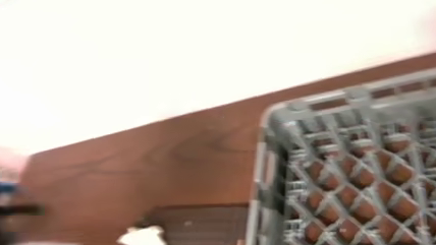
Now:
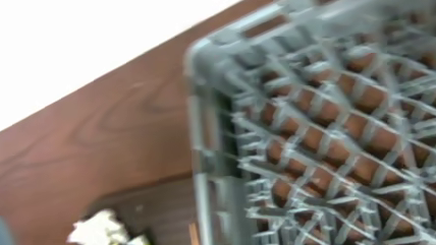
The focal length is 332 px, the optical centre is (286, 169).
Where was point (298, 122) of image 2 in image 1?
[339, 181]
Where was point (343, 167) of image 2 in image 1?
[369, 222]
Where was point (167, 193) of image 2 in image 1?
[215, 216]
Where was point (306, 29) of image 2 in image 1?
[359, 113]
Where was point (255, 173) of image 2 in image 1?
[296, 212]
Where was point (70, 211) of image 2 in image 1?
[126, 216]
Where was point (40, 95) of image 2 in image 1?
[131, 118]
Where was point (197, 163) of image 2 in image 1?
[254, 191]
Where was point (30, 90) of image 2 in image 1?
[126, 114]
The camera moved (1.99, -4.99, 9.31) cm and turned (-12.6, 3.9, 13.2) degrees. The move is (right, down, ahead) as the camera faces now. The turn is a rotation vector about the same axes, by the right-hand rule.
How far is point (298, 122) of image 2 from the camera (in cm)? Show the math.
In image 1: (339, 181)
Lens distortion: small
Without the rotation = (339, 181) rotated by (12.6, -3.9, -13.2) degrees = (310, 98)
Disparity in y = 98 - 122 = -24 px
Pixels from centre = 98 - 169 = -71 px
Depth = (focal length × move down - pixels from centre × move ahead) / disparity = (332 × (-4.99) - (-71) × 9.31) / (-24) = (-1656.68 - (-661.01)) / (-24) = -995.67 / (-24) = 41.5 cm
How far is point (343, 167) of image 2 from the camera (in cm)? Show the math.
In image 1: (369, 222)
Lens distortion: small
Without the rotation = (369, 222) rotated by (12.6, -3.9, -13.2) degrees = (346, 132)
Disparity in y = 132 - 167 = -35 px
Pixels from centre = 132 - 169 = -37 px
Depth = (focal length × move down - pixels from centre × move ahead) / disparity = (332 × (-4.99) - (-37) × 9.31) / (-35) = (-1656.68 - (-344.47)) / (-35) = -1312.21 / (-35) = 37.5 cm
